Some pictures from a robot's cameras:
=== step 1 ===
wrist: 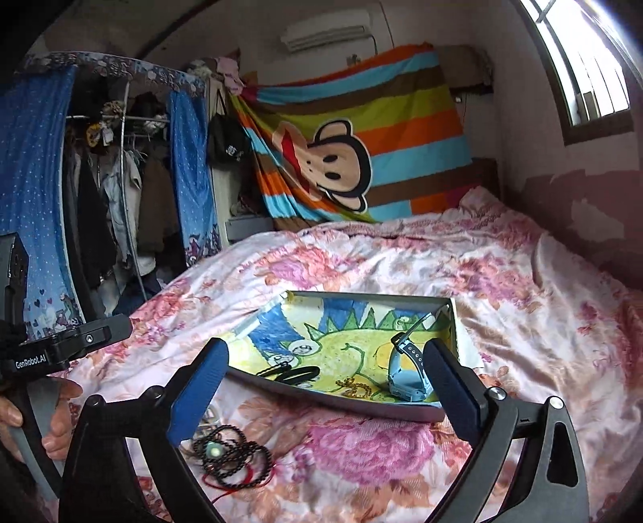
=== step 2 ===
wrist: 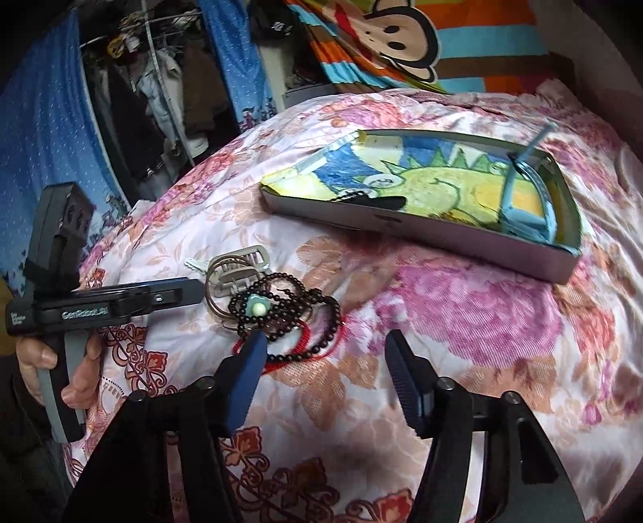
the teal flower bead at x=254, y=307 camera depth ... 0.19 m
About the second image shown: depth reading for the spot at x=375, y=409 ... 0.13 m
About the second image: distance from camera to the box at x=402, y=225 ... 0.20 m
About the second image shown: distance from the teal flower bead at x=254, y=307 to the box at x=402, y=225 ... 0.14 m
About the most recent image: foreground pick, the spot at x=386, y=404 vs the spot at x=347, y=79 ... the spot at x=386, y=404
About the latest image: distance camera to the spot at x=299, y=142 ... 0.40 m
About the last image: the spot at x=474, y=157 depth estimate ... 0.29 m
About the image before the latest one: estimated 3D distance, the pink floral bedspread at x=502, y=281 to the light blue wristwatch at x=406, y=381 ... 0.50 m
